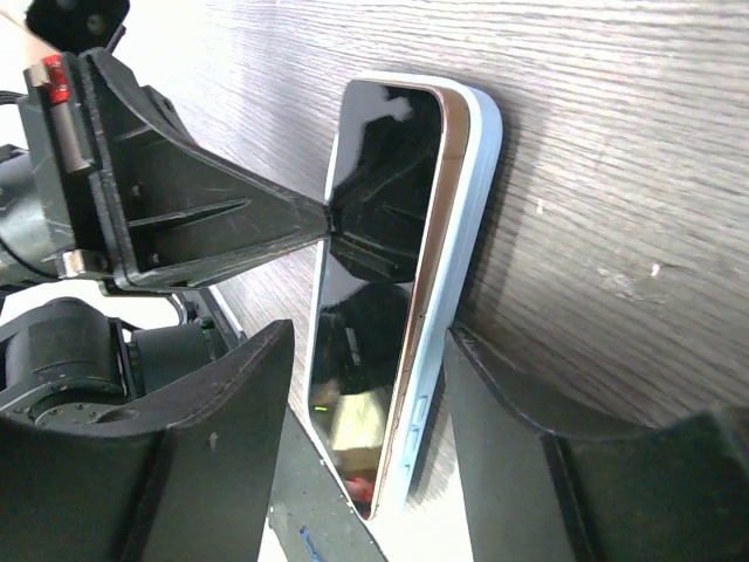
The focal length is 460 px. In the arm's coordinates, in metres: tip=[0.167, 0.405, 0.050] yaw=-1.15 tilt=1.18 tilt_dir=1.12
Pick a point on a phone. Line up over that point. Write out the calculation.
Phone: pixel (417, 143)
Where the gripper would land: (395, 332)
Gap right in the image ≈ 0.015 m
Gap up in the image ≈ 0.060 m
Image right, in the arm's axes = (cos(yaw), sin(yaw)) = (cos(-1.15), sin(-1.15)) = (0.408, -0.913)
Image up, in the arm's axes = (-sin(yaw), cos(yaw)) = (0.913, 0.408)
Move = gap right * image right + gap up * image up = 0.015 * (0.408, -0.913) + 0.060 * (0.913, 0.408) = (0.061, 0.011) m
Goal = tip + move = (0.167, 0.405) + (0.061, 0.011) = (0.228, 0.416) m
Distance to move = sqrt(0.061^2 + 0.011^2) = 0.062 m
Lined up before the move (within 0.02 m)? 0.062 >= 0.02, so no
